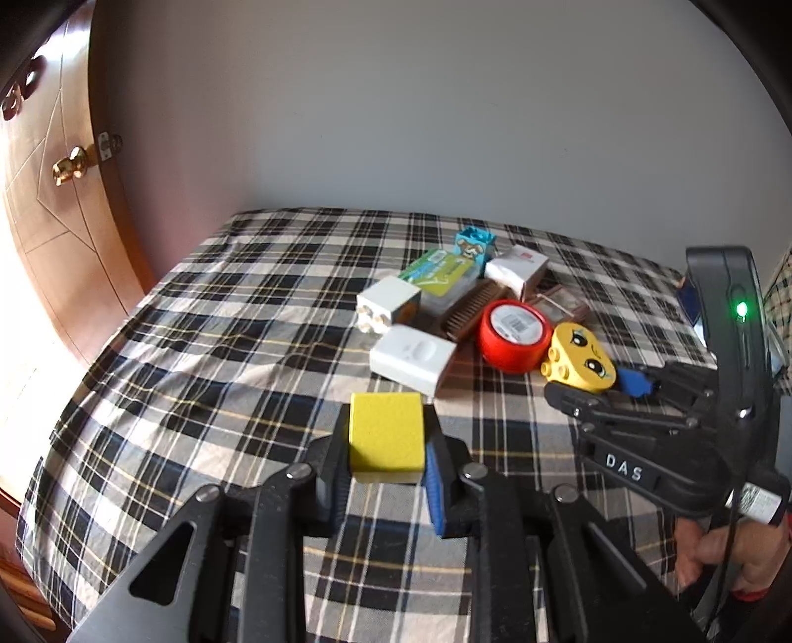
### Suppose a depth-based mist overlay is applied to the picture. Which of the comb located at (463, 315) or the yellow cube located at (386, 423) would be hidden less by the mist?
the yellow cube

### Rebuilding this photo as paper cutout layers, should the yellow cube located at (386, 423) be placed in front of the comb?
yes

